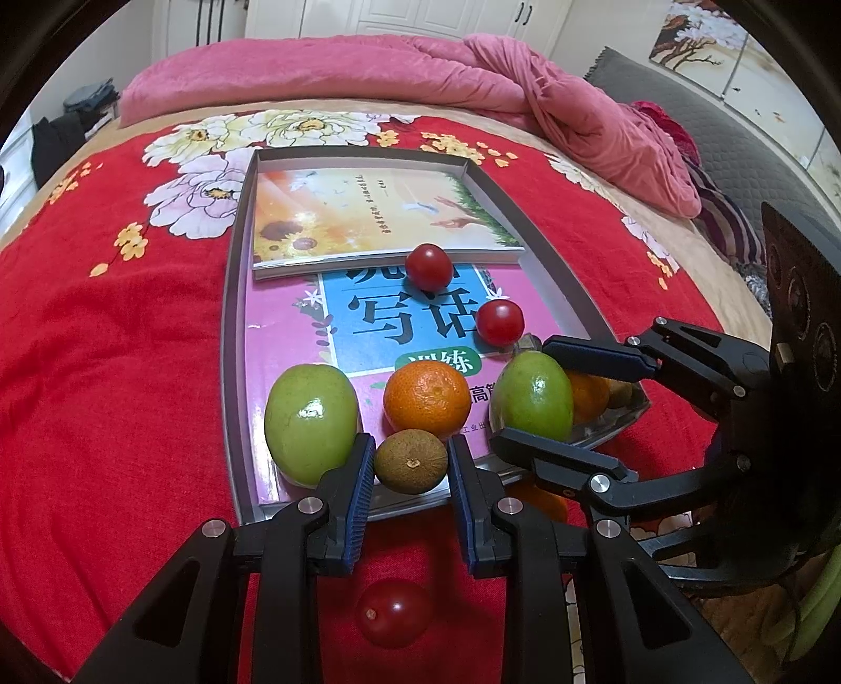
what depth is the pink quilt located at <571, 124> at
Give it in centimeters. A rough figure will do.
Roughly 48 cm.
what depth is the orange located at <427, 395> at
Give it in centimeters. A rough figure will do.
Roughly 13 cm.
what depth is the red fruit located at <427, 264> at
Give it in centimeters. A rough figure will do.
Roughly 19 cm.
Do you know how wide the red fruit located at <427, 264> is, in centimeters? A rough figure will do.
My estimate is 3 cm.
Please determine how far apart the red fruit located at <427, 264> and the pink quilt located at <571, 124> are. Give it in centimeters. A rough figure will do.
Approximately 61 cm.
